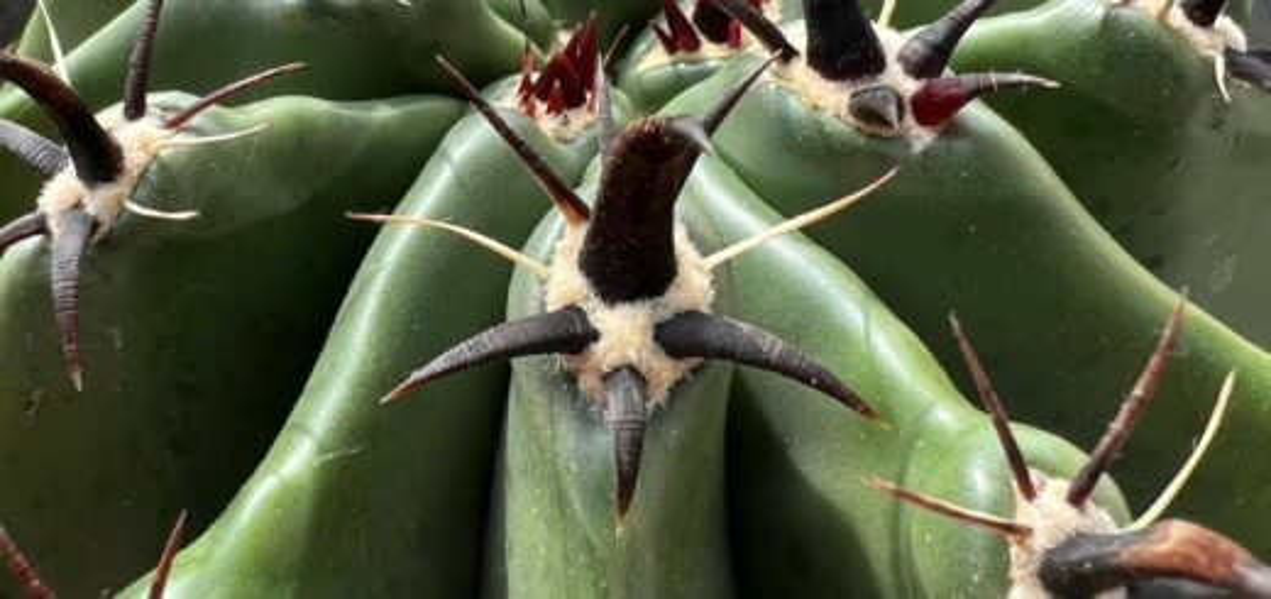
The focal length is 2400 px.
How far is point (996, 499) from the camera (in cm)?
28.0
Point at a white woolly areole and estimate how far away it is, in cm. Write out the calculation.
Pixel: (626, 319)
Opposite edges: (543, 299), (700, 360)
Apparent size = sqrt((700 - 543)^2 + (360 - 299)^2) = 168 px
Actual size ≈ 2.0 cm
Depth = focal length * actual size / apparent size = 2400 * 2.0 / 168 = 28.6 cm
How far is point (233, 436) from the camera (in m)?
0.36
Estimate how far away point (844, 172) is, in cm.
32.7
